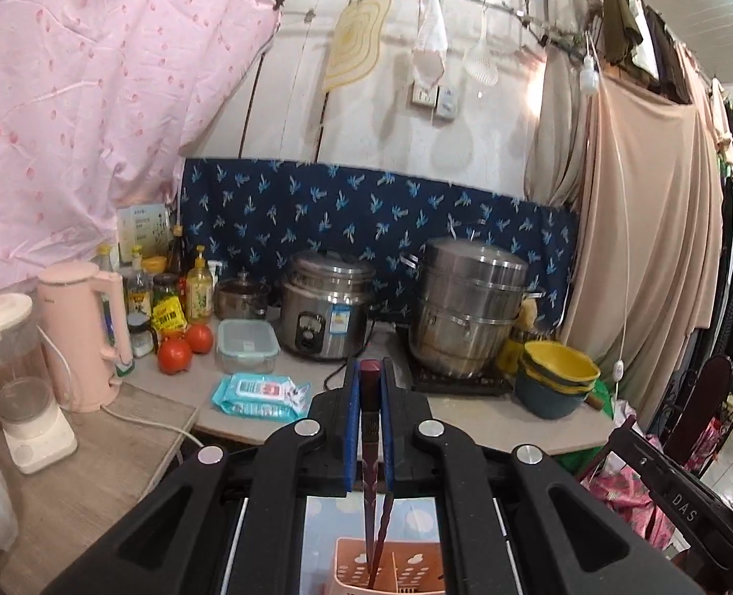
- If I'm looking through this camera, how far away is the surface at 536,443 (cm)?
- Around 59.1 cm.
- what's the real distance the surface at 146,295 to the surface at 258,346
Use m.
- Around 0.345 m.
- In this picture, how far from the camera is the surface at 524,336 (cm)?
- Around 88.3 cm.
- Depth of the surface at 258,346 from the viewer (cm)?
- Around 70.1 cm.
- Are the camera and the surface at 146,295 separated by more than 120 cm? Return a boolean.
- False
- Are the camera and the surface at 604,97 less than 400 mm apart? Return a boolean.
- False
